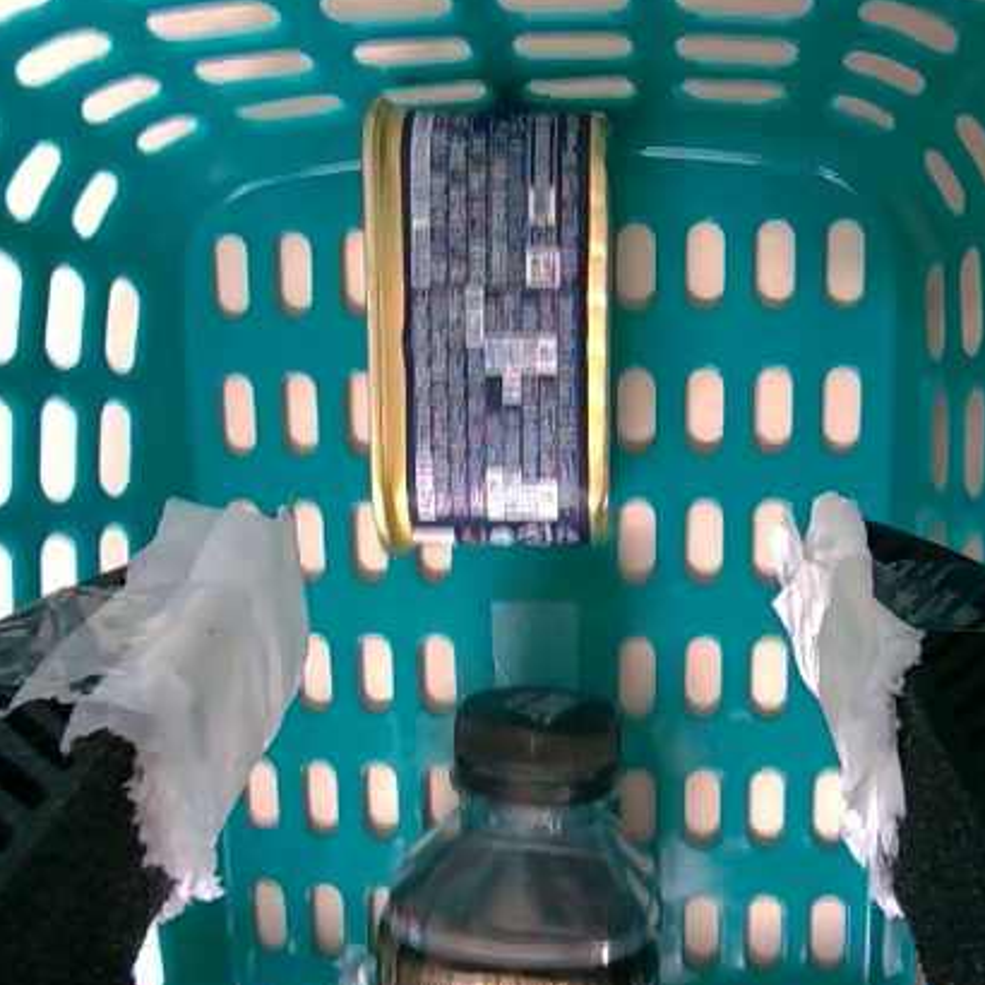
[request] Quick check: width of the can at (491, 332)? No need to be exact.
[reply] 0.05 m
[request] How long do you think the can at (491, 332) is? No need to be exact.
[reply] 0.09 m
